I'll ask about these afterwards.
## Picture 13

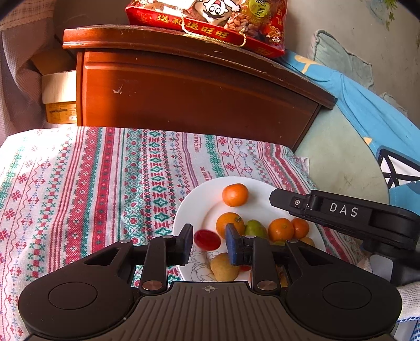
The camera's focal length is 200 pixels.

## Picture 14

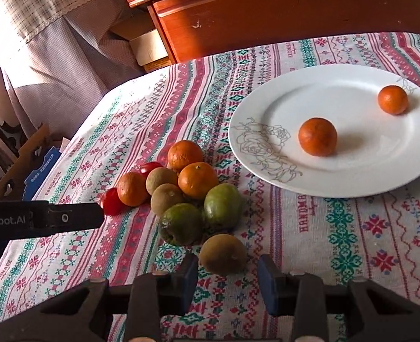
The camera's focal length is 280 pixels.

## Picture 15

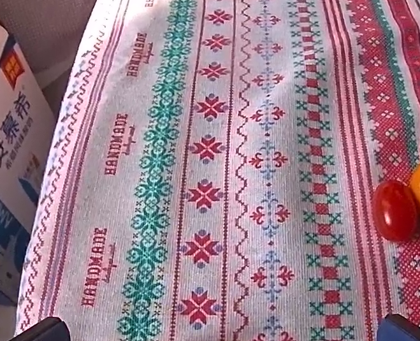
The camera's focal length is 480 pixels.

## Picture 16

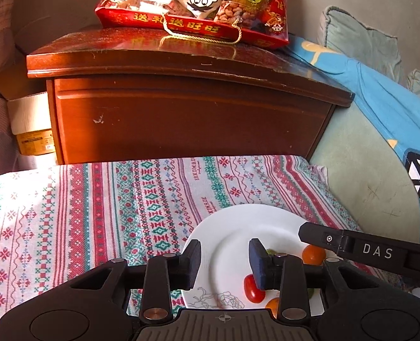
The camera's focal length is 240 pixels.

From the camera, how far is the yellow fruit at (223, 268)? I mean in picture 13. Around 16.0 centimetres.
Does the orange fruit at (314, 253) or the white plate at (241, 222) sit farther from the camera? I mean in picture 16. The white plate.
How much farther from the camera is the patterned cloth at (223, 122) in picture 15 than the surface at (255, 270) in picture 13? 18.2 centimetres.
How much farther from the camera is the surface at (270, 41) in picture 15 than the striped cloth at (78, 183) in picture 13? 9.1 centimetres.
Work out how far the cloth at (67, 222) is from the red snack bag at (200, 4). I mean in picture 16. Around 41.8 centimetres.
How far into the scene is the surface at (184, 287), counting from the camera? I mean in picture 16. Around 9.7 centimetres.
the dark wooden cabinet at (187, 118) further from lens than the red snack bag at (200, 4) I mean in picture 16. No.
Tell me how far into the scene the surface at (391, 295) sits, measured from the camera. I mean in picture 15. Around 18.8 centimetres.
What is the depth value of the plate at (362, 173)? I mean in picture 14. Around 18.4 centimetres.
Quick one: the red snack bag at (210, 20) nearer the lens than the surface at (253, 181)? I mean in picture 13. No.
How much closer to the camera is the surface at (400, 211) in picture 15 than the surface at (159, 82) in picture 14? 24.2 centimetres.
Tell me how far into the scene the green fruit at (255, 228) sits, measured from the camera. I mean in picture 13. Around 20.0 centimetres.
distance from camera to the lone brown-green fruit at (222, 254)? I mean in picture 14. Around 14.1 centimetres.
